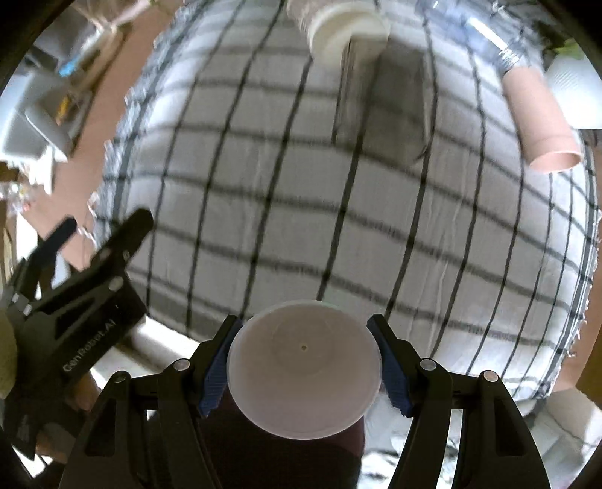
Which is at a greater distance from the camera, the surface at 252,360 or the surface at 160,209? The surface at 160,209.
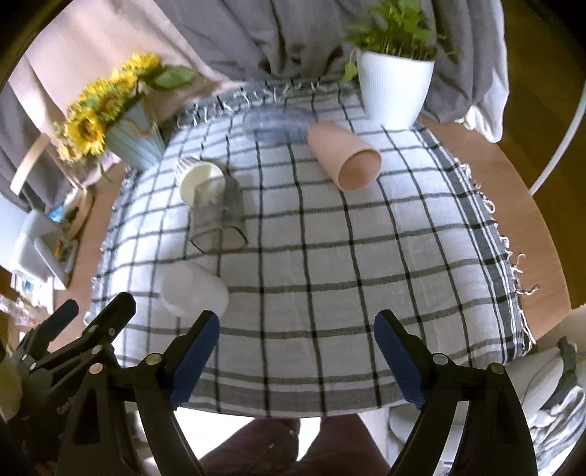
Which is at a greater distance from the camera, the surface at 400,336 or the surface at 168,114? The surface at 168,114.
